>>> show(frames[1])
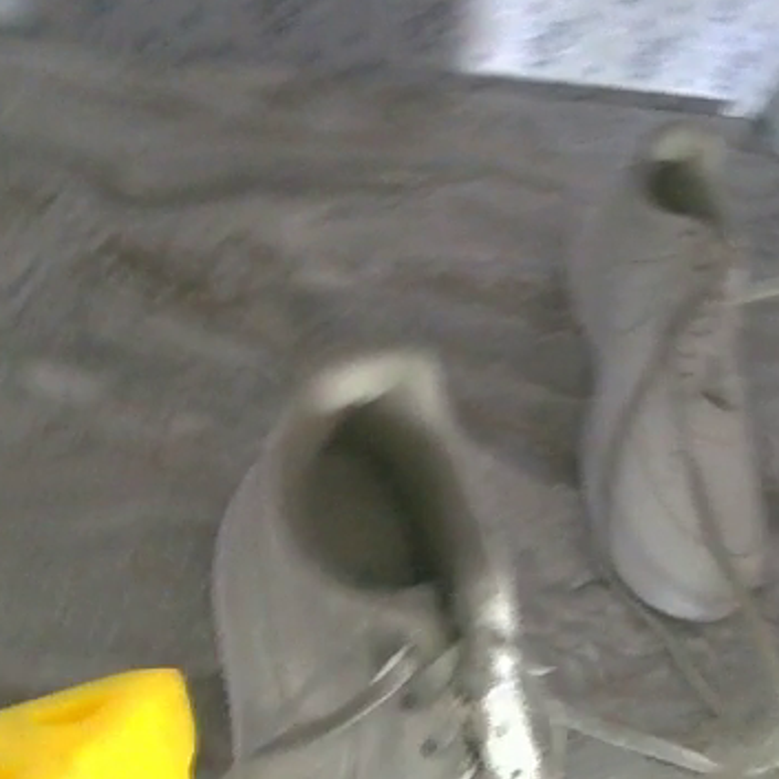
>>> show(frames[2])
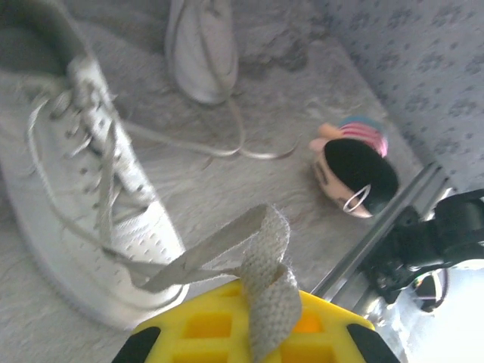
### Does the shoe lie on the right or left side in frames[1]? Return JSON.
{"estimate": "right"}

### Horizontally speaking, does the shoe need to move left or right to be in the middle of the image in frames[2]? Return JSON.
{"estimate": "right"}

